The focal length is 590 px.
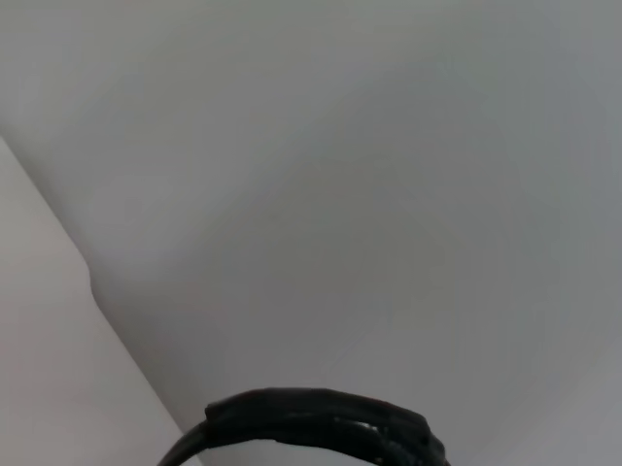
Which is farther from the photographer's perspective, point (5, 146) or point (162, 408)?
point (5, 146)

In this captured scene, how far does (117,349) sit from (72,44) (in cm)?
30.6

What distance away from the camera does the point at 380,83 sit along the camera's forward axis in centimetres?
46.8

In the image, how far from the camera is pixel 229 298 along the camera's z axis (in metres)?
0.477

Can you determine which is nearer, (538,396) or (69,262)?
(538,396)

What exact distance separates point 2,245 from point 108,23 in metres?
0.242

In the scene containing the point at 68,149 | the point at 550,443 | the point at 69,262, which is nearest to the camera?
the point at 550,443

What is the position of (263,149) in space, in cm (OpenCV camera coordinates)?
(-4.5, -7.1, 49.0)

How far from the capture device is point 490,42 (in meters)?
0.447

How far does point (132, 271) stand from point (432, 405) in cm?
27.2

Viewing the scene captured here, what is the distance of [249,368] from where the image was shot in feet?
1.512

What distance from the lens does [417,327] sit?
0.428 m

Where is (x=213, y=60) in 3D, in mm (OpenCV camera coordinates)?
(-91, -153, 518)

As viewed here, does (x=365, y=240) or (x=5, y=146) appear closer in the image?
(x=365, y=240)

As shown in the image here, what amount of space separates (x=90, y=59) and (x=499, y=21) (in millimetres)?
367

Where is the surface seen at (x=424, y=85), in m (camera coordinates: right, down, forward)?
(0.082, -0.115, 0.457)

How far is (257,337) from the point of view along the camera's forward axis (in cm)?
46.4

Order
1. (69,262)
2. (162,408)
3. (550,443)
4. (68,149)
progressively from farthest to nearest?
(68,149)
(69,262)
(162,408)
(550,443)

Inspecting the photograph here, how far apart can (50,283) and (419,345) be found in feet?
0.917

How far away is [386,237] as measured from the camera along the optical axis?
44.6cm

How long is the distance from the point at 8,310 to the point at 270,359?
18.6 centimetres

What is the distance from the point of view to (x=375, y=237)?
449 mm

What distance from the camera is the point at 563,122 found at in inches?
16.60
